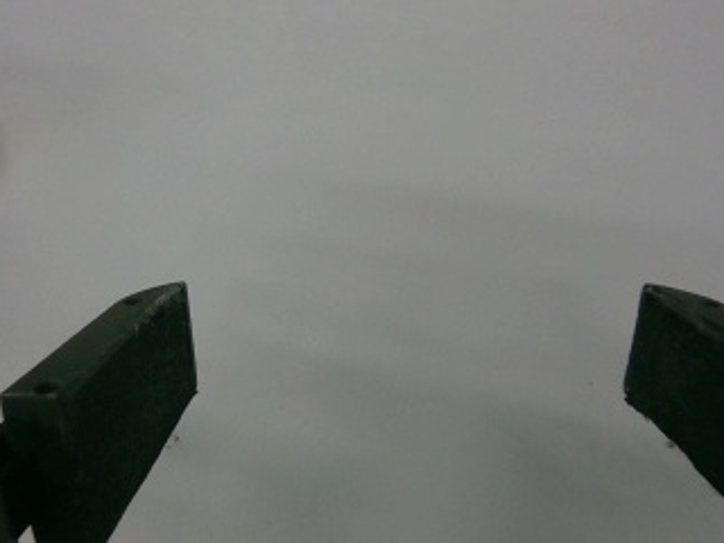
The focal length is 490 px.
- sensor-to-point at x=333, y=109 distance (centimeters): 19.2
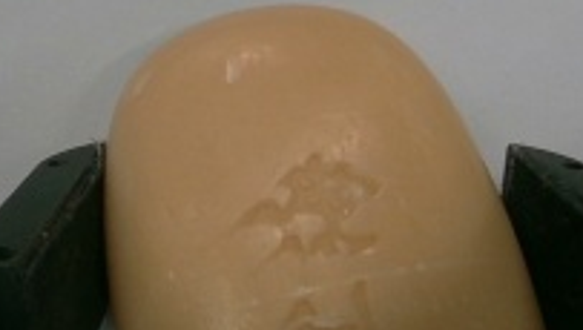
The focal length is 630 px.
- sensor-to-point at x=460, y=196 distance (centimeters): 7.7
